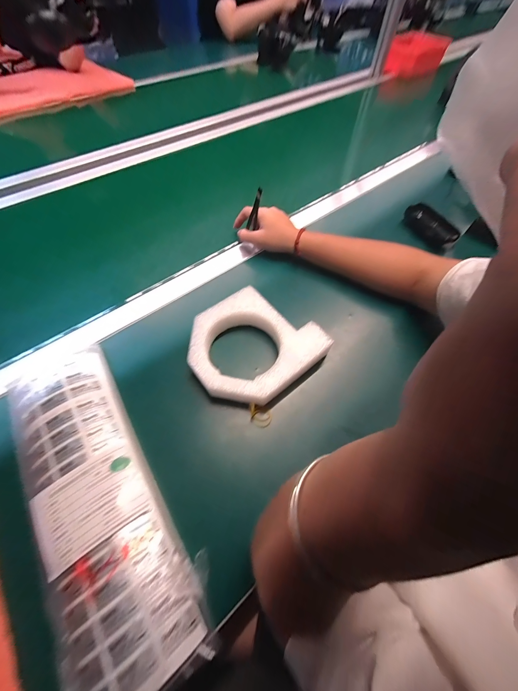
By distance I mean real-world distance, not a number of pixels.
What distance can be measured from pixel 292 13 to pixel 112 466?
1891mm

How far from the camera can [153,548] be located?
23.2cm

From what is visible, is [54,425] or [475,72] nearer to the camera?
[475,72]

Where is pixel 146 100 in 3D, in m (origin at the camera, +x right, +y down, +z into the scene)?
(-0.419, -0.907, 0.927)

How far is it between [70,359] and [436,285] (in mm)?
514

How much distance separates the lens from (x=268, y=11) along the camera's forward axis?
1.14 meters

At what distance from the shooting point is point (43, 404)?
29.0 centimetres

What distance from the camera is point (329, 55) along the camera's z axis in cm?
118.9

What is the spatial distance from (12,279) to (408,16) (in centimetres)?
230.0

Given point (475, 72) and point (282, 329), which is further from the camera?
point (282, 329)

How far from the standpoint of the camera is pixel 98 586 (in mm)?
214

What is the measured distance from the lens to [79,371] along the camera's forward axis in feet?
1.04

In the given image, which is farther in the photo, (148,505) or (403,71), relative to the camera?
(403,71)

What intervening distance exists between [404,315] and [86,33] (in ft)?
3.98

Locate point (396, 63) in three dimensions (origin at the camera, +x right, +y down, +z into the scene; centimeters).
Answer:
(54.1, -110.8, 98.3)

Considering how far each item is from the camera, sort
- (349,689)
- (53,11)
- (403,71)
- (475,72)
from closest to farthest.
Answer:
(475,72)
(349,689)
(53,11)
(403,71)

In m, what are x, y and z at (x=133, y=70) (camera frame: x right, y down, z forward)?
(-0.595, -1.302, 1.182)

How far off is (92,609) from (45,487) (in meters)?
0.12

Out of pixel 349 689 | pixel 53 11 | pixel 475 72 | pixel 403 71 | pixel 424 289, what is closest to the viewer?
pixel 475 72

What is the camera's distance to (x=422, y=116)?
34.16 inches

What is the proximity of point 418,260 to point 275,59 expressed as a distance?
1.27 meters

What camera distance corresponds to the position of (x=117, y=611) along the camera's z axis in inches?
8.10

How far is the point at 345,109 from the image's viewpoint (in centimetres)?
88.0
